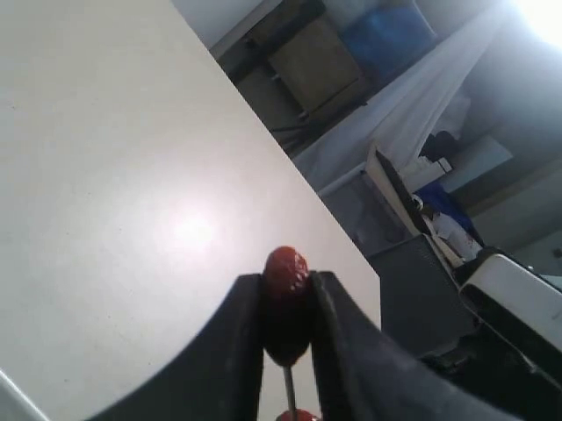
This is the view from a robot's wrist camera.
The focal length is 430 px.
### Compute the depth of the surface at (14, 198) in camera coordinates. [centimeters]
30.7 cm or so.

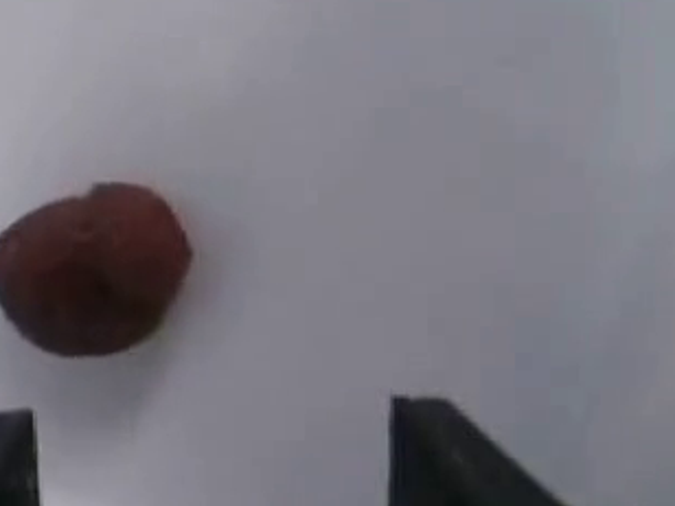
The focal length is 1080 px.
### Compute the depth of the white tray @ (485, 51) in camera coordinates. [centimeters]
15.2 cm or so.

